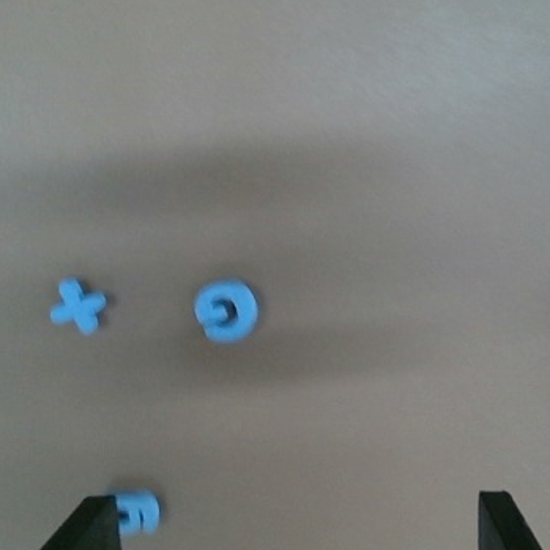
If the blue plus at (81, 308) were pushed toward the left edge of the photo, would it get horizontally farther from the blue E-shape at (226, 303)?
yes
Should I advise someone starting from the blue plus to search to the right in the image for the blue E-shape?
yes
